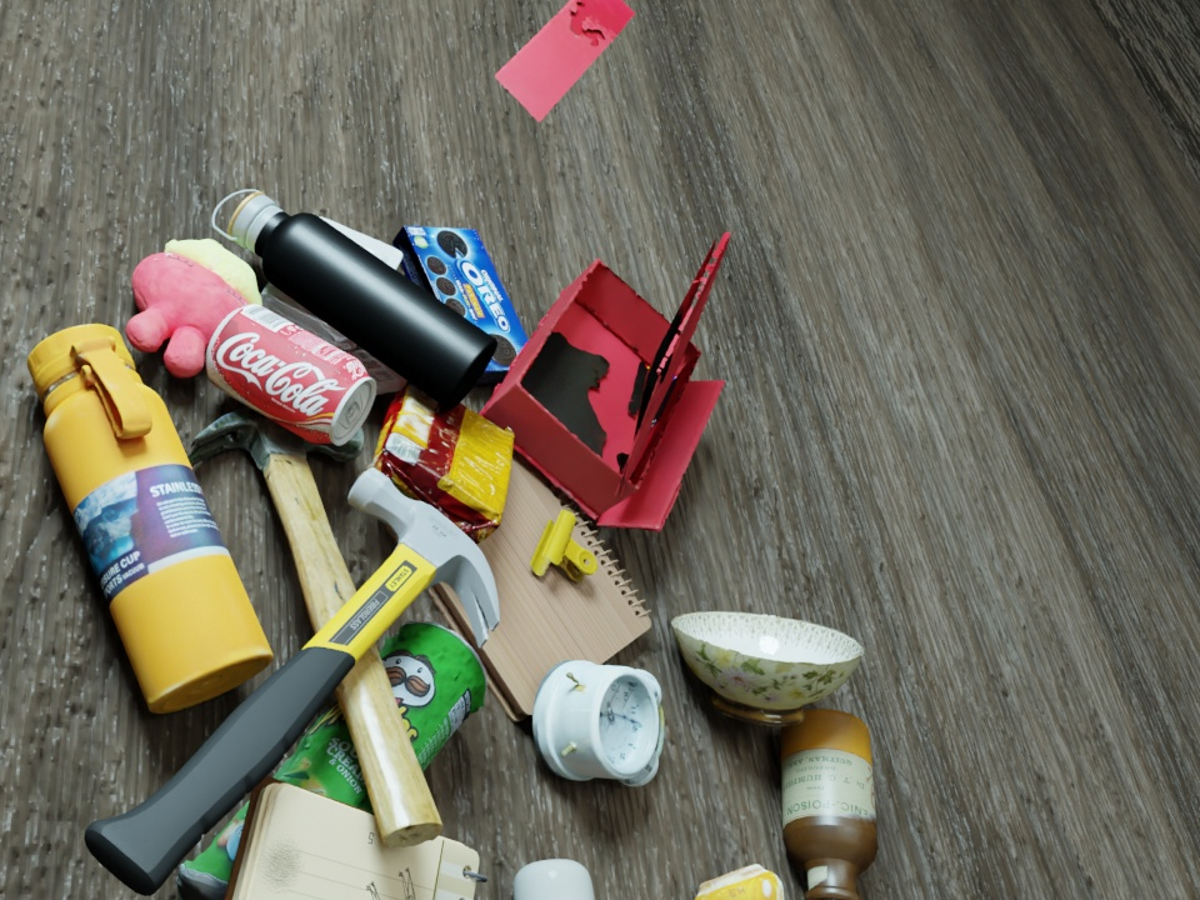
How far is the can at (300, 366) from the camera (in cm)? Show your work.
Opposite edges: (212, 333), (366, 419)
Physical size across the view ~ 11.9 cm
Size in the image = sqrt((366 - 212)**2 + (419 - 333)**2) = 176 px
Focal length ~ 1150 px
Distance = focal length * physical size / size in the image = 1150 * 11.9 / 176 = 77.8 cm
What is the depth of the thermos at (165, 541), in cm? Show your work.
Opposite edges: (65, 328), (215, 698)
Physical size across the view ~ 23.8 cm
Size in the image = sqrt((215 - 65)**2 + (698 - 328)**2) = 399 px
Distance = focal length * physical size / size in the image = 1150 * 23.8 / 399 = 68.6 cm
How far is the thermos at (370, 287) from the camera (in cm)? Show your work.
Opposite edges: (225, 197), (477, 381)
Physical size across the view ~ 22.8 cm
Size in the image = sqrt((477 - 225)**2 + (381 - 197)**2) = 312 px
Distance = focal length * physical size / size in the image = 1150 * 22.8 / 312 = 84.0 cm
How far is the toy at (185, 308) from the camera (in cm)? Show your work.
Opposite edges: (228, 250), (140, 351)
Physical size across the view ~ 9.4 cm
Size in the image = sqrt((228 - 140)**2 + (351 - 250)**2) = 134 px
Distance = focal length * physical size / size in the image = 1150 * 9.4 / 134 = 80.7 cm
